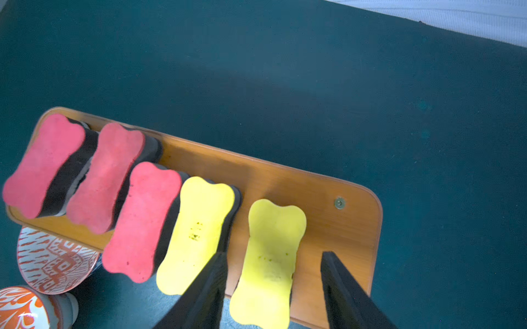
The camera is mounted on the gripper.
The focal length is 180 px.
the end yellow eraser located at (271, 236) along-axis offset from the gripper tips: 0.022 metres
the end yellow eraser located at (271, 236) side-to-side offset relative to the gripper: left: 0.002 metres
